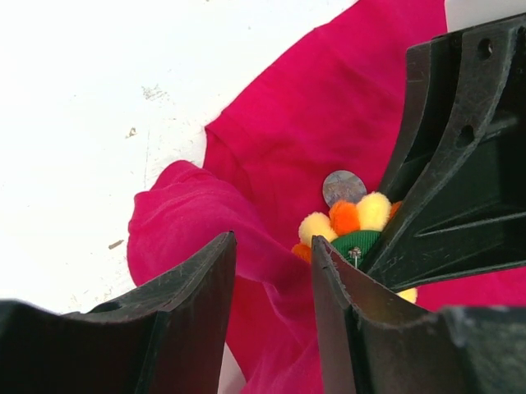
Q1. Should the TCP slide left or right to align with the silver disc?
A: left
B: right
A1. B

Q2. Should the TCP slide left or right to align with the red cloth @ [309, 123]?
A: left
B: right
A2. B

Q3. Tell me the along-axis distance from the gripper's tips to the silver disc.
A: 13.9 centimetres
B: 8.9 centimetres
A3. A

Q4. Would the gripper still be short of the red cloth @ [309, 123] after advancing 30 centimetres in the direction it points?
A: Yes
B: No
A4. B

